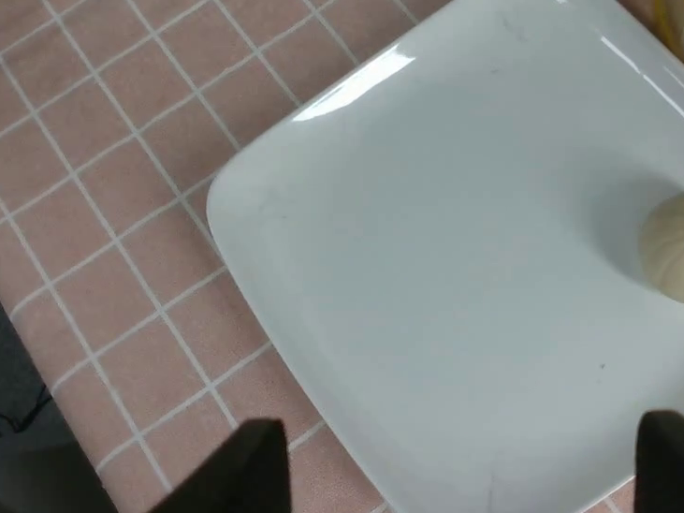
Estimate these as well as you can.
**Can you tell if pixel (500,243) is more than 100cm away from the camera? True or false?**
false

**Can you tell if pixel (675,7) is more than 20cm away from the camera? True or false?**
true

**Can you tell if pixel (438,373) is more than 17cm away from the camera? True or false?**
true

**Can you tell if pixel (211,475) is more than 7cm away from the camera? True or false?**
true

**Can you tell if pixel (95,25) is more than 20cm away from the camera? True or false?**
true

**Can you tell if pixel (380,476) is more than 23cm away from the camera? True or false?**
true

